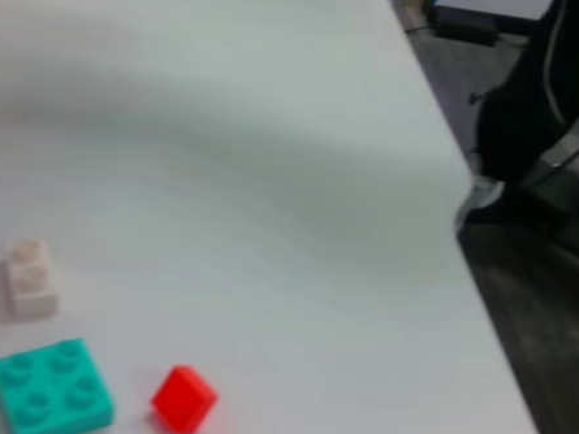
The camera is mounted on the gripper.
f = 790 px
How far apart are the bright red block at (x=184, y=399) and the small white block at (x=33, y=298) in real space, point to point? [cm] A rough figure will do. Tell me briefly.
7 cm
Quick one: is the small white block at (x=33, y=298) under 2.9 cm wide? Yes or no?
yes
